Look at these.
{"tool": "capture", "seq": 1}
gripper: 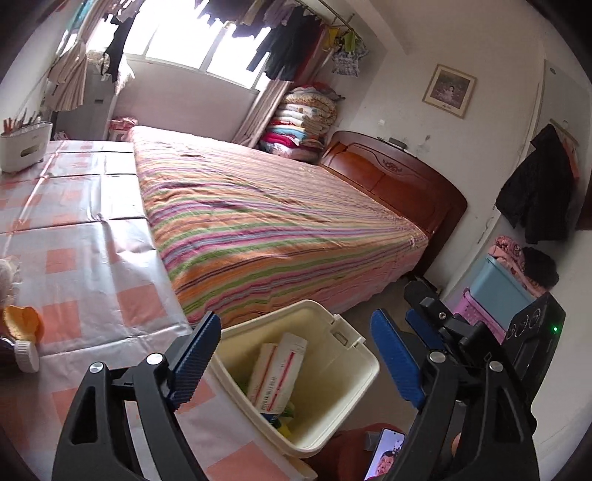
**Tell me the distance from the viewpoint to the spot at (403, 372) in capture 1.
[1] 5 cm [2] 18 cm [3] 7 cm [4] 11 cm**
3

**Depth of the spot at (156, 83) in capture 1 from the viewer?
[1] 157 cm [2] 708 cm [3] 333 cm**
1

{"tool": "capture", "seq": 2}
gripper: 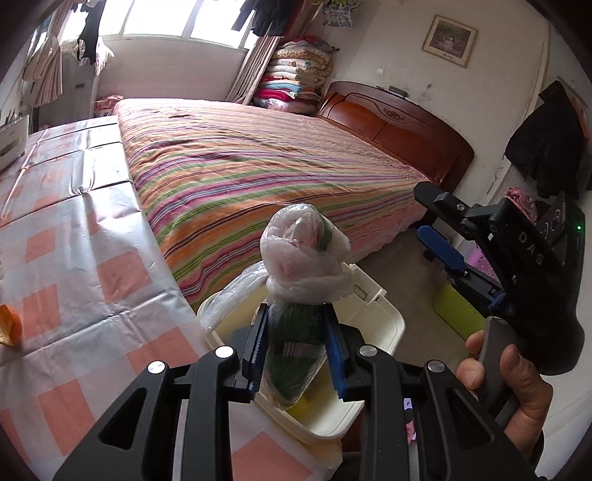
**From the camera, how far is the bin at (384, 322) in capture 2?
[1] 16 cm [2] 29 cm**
2

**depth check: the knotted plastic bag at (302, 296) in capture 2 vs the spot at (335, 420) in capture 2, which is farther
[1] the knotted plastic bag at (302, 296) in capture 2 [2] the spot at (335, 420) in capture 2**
2

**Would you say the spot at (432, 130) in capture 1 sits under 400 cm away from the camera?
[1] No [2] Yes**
2

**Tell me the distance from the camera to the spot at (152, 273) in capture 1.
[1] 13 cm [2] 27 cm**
2

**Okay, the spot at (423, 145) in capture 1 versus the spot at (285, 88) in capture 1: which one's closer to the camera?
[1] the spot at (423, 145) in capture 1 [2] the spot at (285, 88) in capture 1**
1

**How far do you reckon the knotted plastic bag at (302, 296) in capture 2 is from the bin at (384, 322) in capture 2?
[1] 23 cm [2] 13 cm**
1

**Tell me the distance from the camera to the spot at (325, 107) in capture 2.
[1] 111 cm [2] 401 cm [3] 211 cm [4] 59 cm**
3

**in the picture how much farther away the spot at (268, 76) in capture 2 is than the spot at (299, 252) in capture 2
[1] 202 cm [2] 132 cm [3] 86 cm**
1

